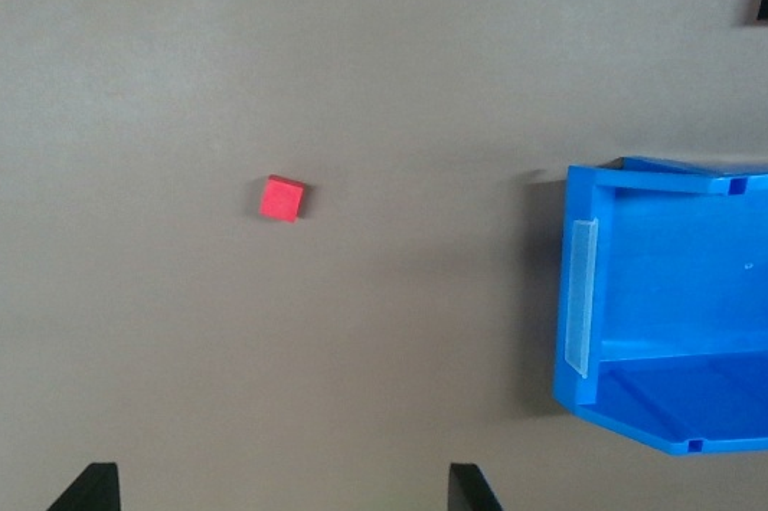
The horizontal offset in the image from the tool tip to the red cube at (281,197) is 27 millimetres left.
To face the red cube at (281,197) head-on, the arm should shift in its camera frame up.
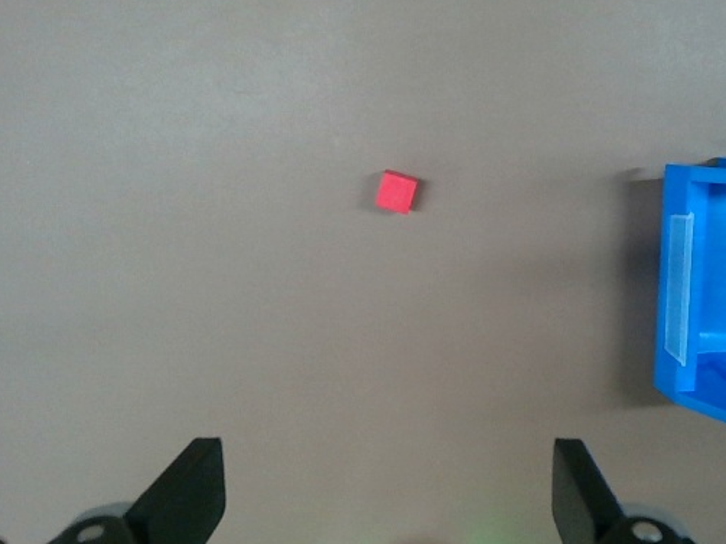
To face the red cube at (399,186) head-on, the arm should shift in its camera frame up.
